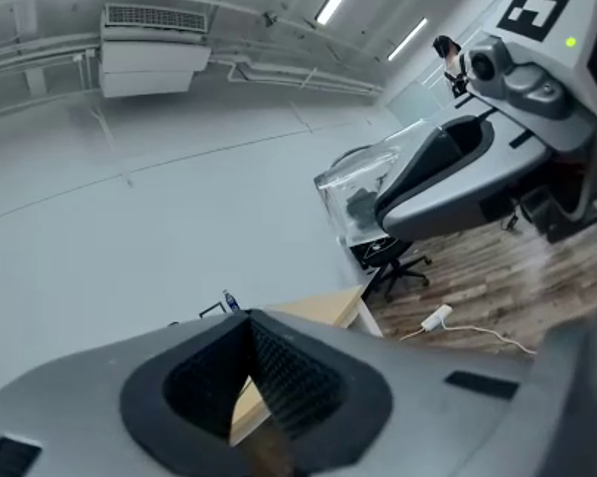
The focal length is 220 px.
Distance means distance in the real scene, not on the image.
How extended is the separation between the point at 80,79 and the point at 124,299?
1992 mm

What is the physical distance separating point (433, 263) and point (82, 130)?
11.416ft

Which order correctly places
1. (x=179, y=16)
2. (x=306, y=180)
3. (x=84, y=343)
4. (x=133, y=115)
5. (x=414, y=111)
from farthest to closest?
(x=414, y=111), (x=306, y=180), (x=133, y=115), (x=179, y=16), (x=84, y=343)

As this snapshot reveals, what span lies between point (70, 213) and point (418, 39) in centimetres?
655.2

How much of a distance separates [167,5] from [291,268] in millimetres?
2647

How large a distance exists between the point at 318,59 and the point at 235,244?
3.321 metres

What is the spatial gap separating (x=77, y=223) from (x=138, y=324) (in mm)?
779

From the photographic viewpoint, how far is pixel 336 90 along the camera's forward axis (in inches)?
135.80

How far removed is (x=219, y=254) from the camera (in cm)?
159.6

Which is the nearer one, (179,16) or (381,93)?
(179,16)

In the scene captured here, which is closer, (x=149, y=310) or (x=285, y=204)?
(x=149, y=310)

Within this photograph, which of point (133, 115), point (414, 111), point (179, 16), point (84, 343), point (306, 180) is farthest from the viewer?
point (414, 111)

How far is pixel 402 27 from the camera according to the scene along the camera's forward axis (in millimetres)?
3279

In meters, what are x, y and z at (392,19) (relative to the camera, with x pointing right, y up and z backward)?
(2.098, 3.976, -3.087)

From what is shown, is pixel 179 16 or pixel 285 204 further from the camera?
pixel 285 204

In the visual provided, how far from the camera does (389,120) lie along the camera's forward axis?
198.91 inches

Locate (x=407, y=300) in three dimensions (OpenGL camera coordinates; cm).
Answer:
(99.7, -57.3, -205.2)

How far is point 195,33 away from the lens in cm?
122.6

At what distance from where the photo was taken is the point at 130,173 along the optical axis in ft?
4.300

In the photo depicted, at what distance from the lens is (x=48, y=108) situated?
899 mm

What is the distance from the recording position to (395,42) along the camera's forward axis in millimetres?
3498

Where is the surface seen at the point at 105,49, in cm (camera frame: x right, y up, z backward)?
(-126.5, 130.2, -81.5)

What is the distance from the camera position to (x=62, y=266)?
890mm
